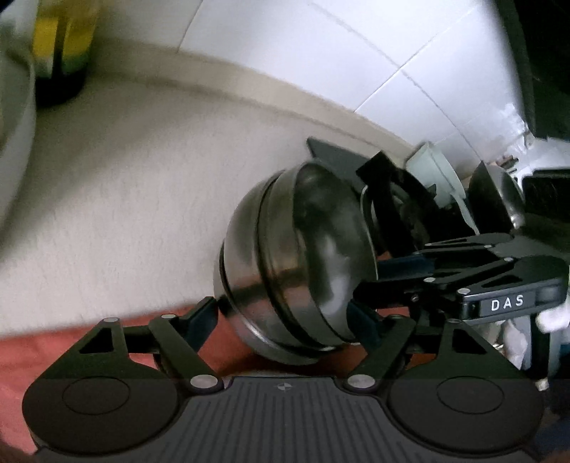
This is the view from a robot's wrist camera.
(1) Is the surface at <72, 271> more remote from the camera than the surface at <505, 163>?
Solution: no
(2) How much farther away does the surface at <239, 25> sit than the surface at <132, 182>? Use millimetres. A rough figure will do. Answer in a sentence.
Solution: My estimate is 40 millimeters.
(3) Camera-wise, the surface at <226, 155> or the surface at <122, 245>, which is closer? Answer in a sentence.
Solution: Pretty sure it's the surface at <122, 245>.
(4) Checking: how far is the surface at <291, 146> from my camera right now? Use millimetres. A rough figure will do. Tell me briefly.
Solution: Around 346 millimeters.
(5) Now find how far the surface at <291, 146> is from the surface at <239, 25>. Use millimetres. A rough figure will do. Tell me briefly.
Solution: 178 millimeters or so.
